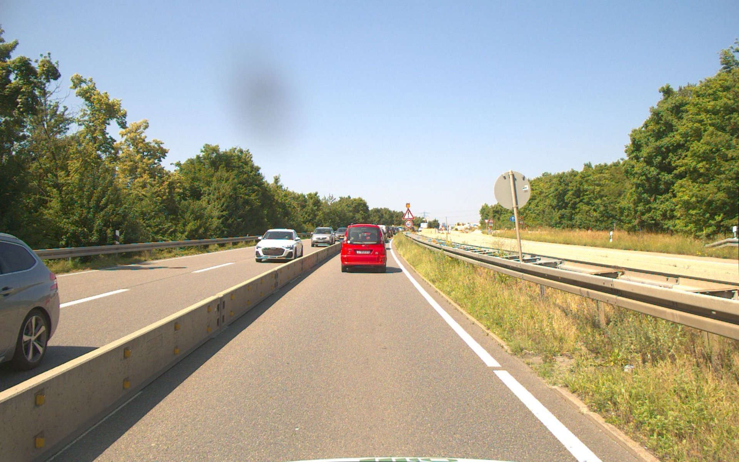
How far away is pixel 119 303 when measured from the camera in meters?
12.3

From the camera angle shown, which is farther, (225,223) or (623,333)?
(225,223)

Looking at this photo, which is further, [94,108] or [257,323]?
[94,108]

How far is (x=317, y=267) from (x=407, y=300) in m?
11.6

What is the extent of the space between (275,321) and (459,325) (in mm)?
3022

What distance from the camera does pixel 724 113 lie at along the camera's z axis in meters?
35.7

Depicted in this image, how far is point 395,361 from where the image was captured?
7.31m

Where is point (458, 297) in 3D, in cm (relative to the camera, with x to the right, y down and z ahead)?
(175, 139, 1300)

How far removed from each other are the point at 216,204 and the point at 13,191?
2773 cm

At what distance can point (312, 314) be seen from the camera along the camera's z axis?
1117cm

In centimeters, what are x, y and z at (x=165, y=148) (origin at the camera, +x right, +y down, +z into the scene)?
(-1600, -568, 4734)

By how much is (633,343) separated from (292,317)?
18.8 feet

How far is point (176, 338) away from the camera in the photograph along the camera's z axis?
6878 mm

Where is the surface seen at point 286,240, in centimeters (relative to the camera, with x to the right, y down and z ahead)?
(-421, 59, 2928)

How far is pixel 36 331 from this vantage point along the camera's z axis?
21.6 ft

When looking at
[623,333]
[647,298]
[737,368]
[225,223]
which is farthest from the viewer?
[225,223]

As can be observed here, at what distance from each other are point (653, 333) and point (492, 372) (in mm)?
1722

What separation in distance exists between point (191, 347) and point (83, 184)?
92.1 feet

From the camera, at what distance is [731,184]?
32.8m

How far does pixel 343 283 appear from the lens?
1758 cm

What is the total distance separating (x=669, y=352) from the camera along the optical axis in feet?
21.8

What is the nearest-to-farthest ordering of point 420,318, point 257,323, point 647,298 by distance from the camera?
1. point 647,298
2. point 257,323
3. point 420,318

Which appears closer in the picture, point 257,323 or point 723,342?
point 723,342
